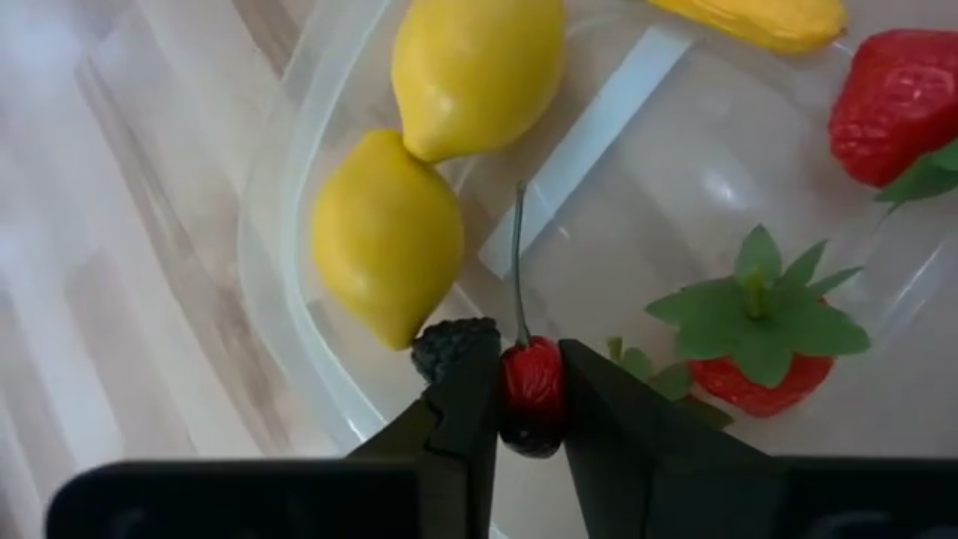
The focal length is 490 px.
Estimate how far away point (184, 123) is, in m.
0.220
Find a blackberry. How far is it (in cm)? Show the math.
Position in the image: (446, 342)
Opposite edges: (413, 363), (496, 328)
Size in pixels = √((496 - 413)² + (363 - 328)²) = 90 px
Real size ≈ 2.8 cm
Depth = focal length · real size / size in pixels = 490 · 2.8 / 90 = 15.2 cm
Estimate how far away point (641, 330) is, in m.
0.146
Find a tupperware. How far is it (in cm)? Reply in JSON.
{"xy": [674, 156], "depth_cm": 14.0}
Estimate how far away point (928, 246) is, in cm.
12.1
